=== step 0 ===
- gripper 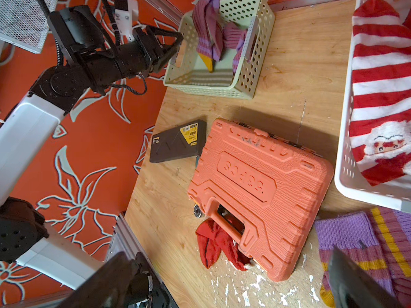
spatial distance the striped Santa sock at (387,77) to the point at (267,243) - 268 mm
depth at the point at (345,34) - 335 mm
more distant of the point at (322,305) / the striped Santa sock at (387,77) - The point at (322,305)
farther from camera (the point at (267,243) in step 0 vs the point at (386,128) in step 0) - The point at (267,243) in step 0
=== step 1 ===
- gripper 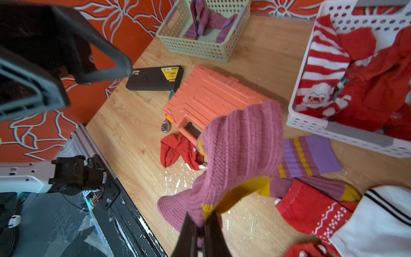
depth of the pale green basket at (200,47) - 476 mm
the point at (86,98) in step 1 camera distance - 635 mm
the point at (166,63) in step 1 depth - 594 mm
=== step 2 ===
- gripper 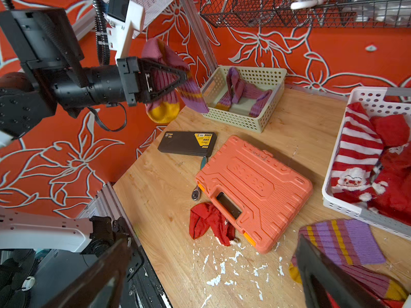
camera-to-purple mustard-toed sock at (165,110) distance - 355 mm
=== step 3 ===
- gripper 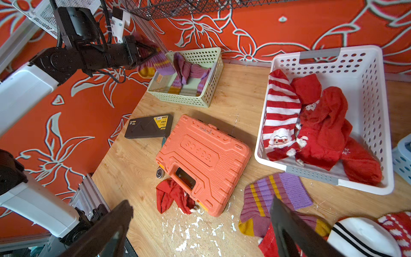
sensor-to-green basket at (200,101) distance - 514 mm
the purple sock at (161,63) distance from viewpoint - 517 mm
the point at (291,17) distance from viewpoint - 379 mm
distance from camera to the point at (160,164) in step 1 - 439 mm
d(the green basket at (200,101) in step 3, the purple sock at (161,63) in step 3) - 190 mm
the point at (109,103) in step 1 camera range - 635 mm
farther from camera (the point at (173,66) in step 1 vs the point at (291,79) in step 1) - The point at (173,66) in step 1
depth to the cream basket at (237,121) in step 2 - 585 mm
